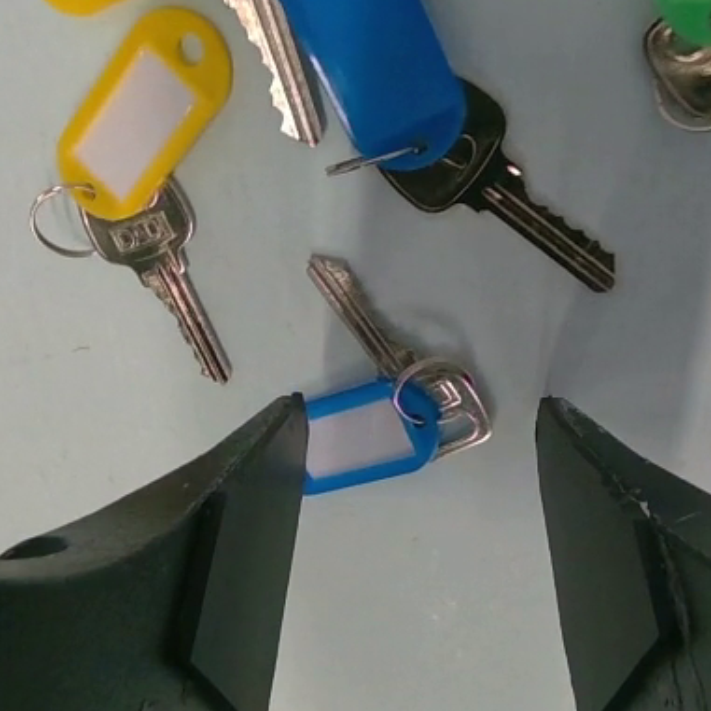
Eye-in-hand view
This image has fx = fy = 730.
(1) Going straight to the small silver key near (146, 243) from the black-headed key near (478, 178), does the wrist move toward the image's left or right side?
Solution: left
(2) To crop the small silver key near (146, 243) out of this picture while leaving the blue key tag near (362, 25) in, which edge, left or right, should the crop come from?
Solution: left
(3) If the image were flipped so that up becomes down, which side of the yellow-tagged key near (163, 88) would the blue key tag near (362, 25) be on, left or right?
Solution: right
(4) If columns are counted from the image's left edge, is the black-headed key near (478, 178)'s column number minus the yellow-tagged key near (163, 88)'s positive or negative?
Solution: positive
